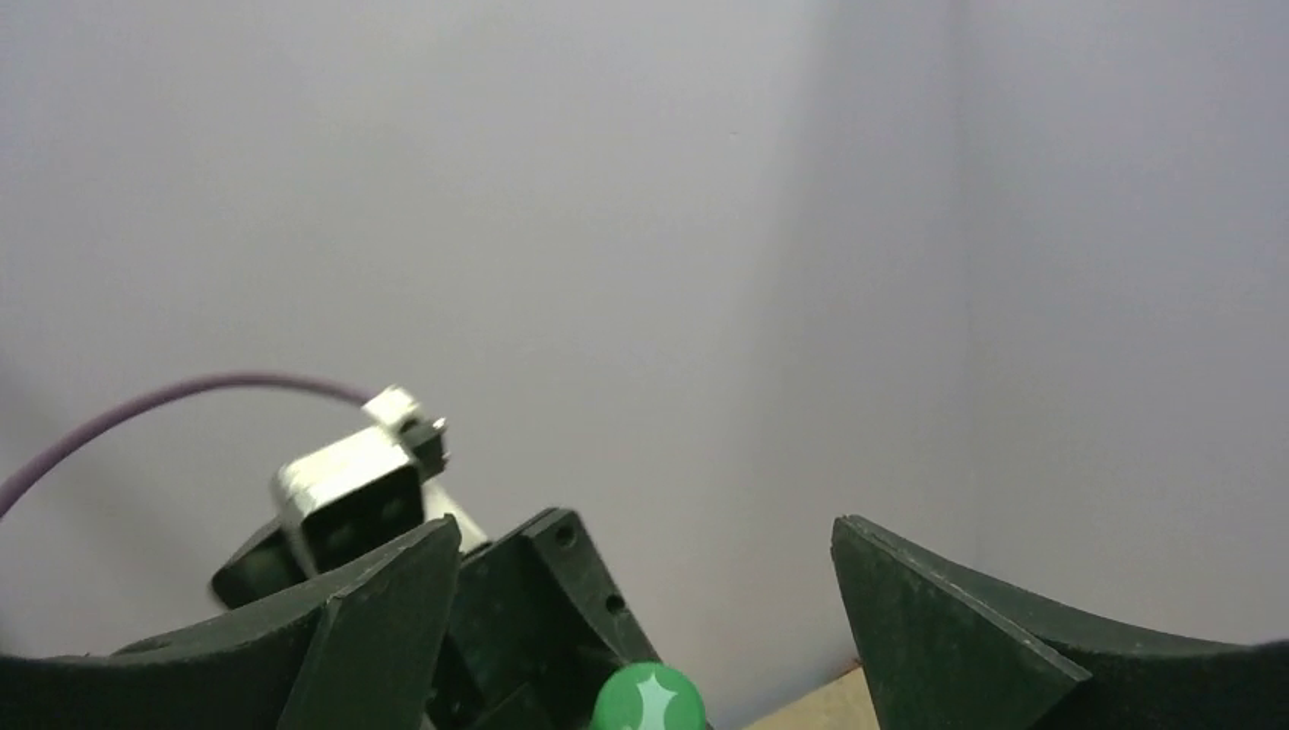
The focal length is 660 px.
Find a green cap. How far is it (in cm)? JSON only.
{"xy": [651, 700], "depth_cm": 17.7}
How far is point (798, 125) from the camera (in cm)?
72.1
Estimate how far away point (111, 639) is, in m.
0.581
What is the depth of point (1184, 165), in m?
0.586
